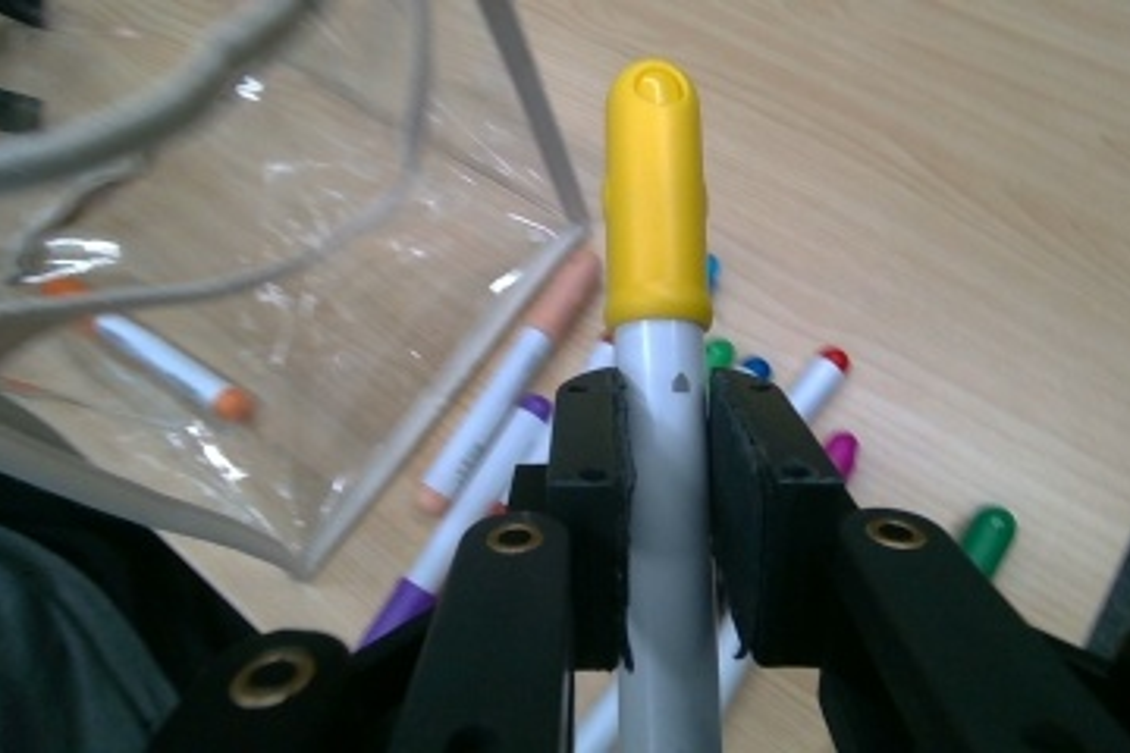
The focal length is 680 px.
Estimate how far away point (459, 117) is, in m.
0.367
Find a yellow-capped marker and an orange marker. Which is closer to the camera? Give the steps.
Yellow-capped marker: at (654, 196), depth ≈ 12.4 cm
Orange marker: at (202, 384), depth ≈ 29.7 cm
Comparison: 12.4 < 29.7
Answer: yellow-capped marker
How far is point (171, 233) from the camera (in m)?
0.350
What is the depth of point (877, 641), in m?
0.062
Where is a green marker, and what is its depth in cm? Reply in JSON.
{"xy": [987, 541], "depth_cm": 25.0}
